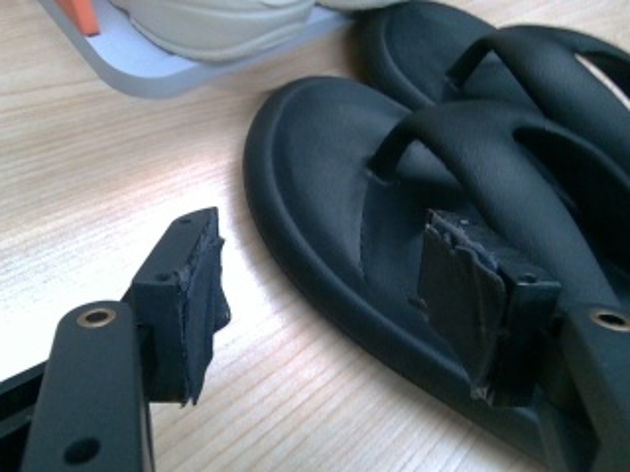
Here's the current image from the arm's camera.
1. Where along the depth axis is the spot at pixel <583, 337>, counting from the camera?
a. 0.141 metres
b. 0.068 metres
b
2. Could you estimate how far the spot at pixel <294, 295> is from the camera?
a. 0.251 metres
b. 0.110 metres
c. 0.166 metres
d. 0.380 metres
c
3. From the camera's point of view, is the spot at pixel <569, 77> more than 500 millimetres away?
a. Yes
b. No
b
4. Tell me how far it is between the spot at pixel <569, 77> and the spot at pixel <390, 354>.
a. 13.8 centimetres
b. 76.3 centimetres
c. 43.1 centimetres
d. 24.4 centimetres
a
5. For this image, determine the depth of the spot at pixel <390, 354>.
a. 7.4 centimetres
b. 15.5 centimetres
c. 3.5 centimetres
b
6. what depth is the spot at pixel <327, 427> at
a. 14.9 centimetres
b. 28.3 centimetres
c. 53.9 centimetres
a
